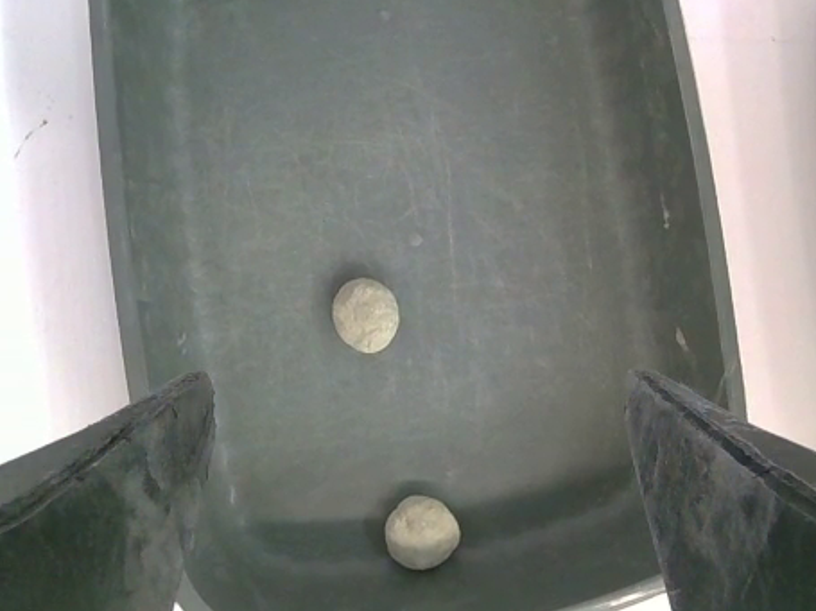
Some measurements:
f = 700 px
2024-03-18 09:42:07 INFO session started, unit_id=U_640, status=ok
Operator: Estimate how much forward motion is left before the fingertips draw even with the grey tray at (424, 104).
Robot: 8.9 inches
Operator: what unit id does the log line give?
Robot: the unit id is U_640.
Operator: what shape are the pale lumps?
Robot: they're roundish, like slightly uneven balls.
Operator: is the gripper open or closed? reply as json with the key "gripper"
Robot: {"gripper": "open"}
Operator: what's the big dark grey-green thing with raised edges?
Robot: it looks like a tray.
